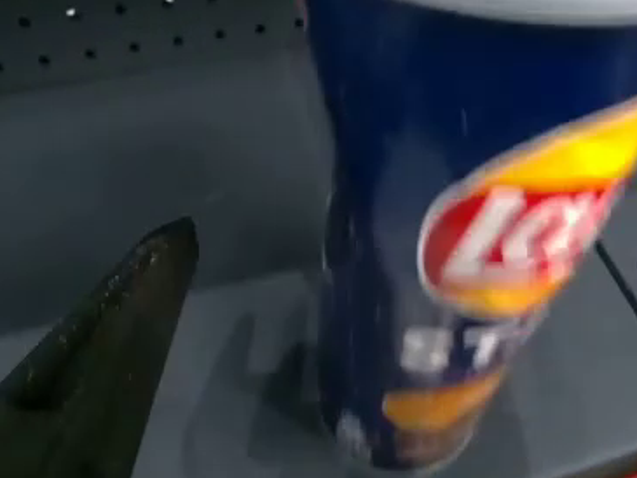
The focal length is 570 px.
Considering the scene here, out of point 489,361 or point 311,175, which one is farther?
point 311,175

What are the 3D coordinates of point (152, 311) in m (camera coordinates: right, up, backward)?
(-0.029, -0.013, -0.107)

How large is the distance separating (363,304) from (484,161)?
54mm

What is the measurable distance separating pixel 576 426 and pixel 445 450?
7.6 cm

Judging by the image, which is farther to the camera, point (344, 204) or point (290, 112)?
point (290, 112)

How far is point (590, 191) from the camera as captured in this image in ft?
0.27

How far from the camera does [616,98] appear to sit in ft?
0.22

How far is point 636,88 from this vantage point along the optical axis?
0.07 metres

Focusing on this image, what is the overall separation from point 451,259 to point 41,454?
0.06m

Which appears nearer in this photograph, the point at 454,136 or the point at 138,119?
the point at 454,136

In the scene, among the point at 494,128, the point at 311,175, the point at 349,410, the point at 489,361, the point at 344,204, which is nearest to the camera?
the point at 494,128

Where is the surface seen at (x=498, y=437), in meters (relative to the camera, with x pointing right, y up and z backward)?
(0.075, -0.083, -0.233)

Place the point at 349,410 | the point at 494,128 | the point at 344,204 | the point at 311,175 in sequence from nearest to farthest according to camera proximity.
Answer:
the point at 494,128 < the point at 344,204 < the point at 349,410 < the point at 311,175

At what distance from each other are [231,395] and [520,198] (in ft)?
0.61

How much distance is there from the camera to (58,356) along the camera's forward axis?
8.7 centimetres

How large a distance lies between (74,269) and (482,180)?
9.54 inches

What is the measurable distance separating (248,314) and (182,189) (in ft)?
0.27

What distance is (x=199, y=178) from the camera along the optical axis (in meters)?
0.31

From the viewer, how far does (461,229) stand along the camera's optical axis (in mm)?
88

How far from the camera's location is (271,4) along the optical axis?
0.35 m

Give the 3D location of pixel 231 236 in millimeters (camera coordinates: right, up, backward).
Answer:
(-42, 1, -289)

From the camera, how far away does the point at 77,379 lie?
0.276ft

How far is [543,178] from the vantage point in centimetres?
7.8
